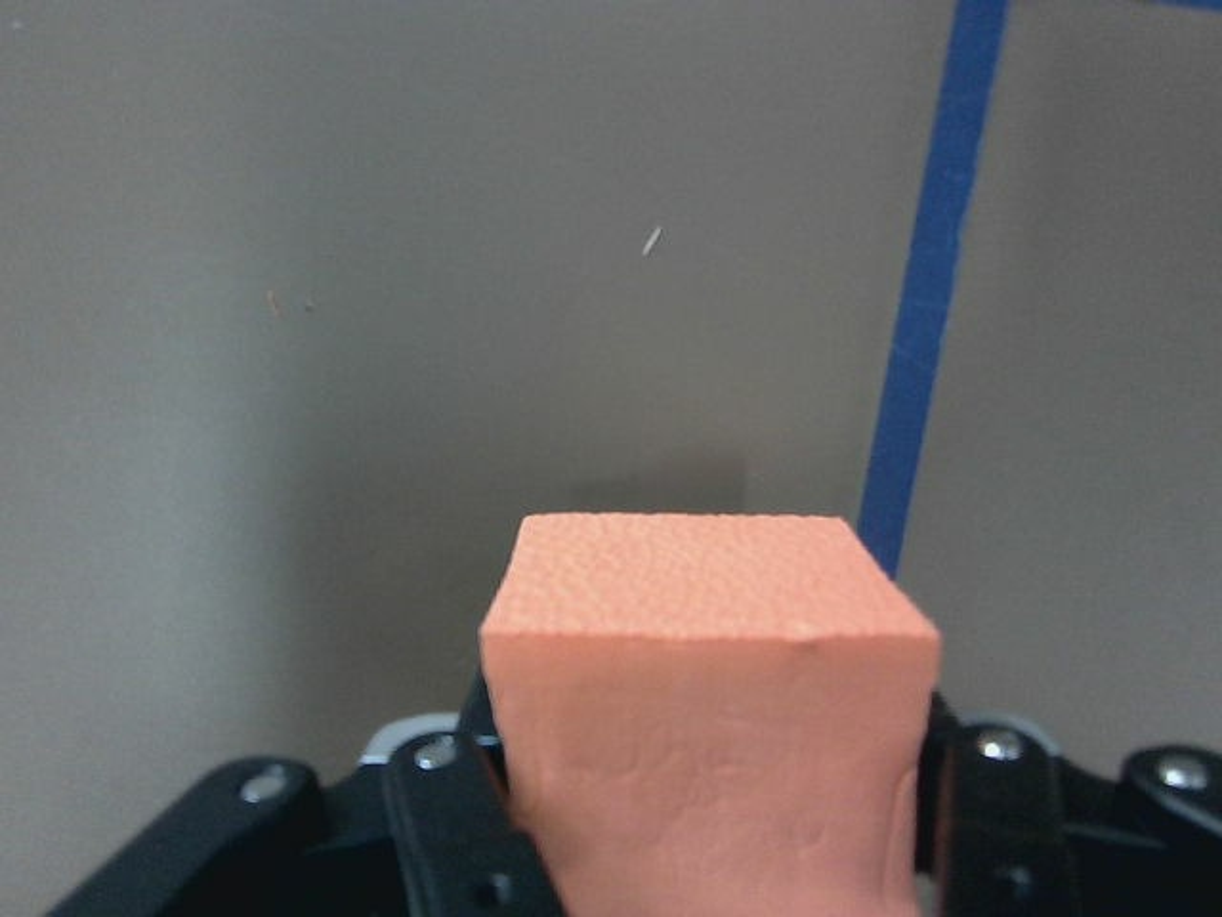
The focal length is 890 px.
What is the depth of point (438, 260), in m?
0.18
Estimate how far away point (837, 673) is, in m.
0.12
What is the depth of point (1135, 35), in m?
0.16
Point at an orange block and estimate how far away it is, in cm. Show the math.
Position in the image: (711, 682)
Edge pixels: (495, 715), (925, 715)
Span in pixels = 925 − 495 = 430 px
Actual span ≈ 5.8 cm
Distance from the camera = focal length × actual span / span in pixels = 890 × 5.8 / 430 = 12.0 cm
